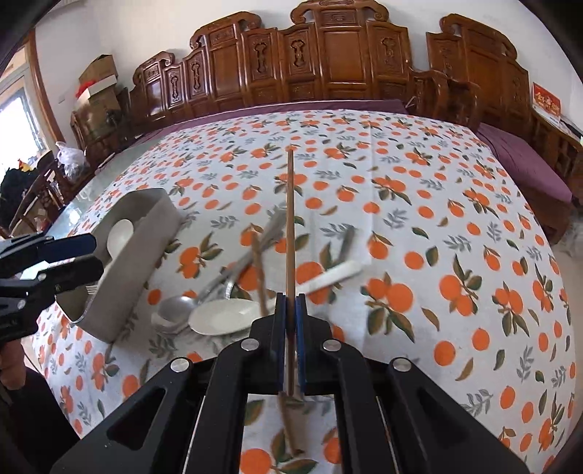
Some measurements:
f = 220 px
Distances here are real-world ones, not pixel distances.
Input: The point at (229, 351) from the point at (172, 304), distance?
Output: Approximately 16.5 centimetres
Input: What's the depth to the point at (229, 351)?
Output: Approximately 7.4 centimetres
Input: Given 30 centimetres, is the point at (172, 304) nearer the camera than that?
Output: Yep
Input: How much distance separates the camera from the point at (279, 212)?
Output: Approximately 26.7 centimetres
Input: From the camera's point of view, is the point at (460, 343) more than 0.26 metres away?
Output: Nope
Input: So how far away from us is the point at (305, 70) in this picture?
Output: Approximately 93.5 centimetres
